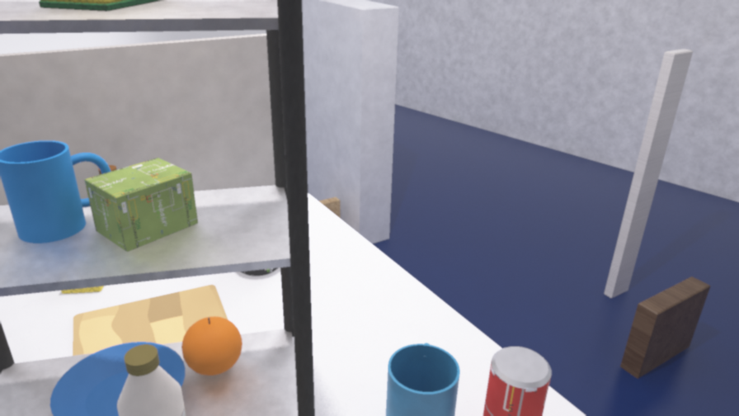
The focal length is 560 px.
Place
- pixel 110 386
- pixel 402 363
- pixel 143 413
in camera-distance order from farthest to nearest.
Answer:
1. pixel 110 386
2. pixel 402 363
3. pixel 143 413

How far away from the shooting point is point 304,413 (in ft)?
2.176

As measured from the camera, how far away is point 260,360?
78.2cm

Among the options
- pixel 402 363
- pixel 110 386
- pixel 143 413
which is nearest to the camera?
pixel 143 413

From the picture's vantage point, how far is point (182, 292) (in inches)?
36.82

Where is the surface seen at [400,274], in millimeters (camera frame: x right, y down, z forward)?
(56, 119, 1003)

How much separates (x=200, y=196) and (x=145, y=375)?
247 mm

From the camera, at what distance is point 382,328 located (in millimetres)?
867

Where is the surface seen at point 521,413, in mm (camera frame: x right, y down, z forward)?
(167, 226, 613)

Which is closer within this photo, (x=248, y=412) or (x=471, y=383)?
(x=248, y=412)

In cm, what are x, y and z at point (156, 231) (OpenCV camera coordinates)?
(-22.9, 2.5, 60.0)

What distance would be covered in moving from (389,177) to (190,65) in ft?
5.681

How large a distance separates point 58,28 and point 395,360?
479 millimetres

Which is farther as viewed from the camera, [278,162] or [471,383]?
[471,383]

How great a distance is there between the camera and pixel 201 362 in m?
0.717

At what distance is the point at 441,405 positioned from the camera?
61.5cm

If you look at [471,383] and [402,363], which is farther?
[471,383]

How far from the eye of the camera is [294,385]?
0.741 metres

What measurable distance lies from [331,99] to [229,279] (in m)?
1.868

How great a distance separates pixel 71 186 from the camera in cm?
59.7

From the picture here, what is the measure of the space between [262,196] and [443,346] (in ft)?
1.156

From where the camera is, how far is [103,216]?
0.590m

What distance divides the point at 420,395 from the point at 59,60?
32.79 inches
